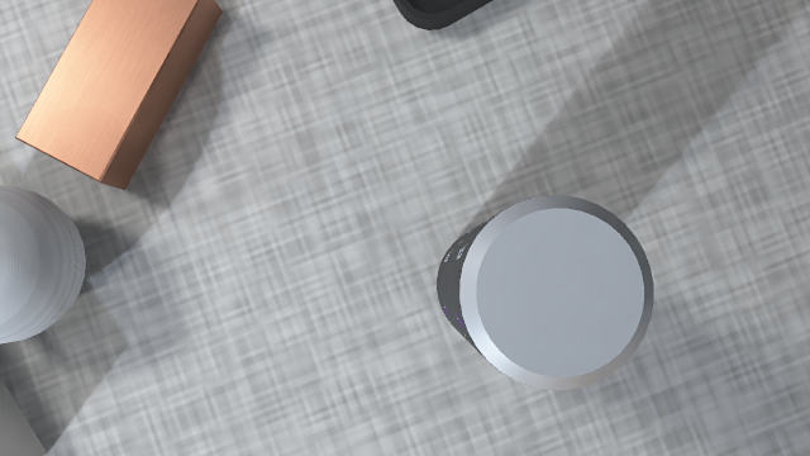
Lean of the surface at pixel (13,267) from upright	54°
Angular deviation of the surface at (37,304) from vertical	27°
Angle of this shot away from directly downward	4°
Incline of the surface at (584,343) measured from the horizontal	0°
